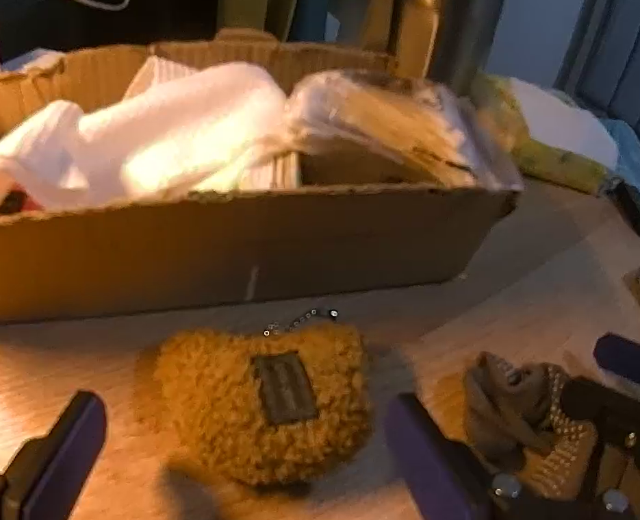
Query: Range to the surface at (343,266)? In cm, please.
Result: 16.8 cm
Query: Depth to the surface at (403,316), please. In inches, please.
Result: 7.4 in
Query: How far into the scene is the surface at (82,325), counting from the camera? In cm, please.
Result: 14.9 cm
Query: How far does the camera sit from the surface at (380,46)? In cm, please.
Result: 33.1 cm
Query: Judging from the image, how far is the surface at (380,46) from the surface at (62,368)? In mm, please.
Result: 338 mm
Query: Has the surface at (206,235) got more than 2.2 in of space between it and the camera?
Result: yep
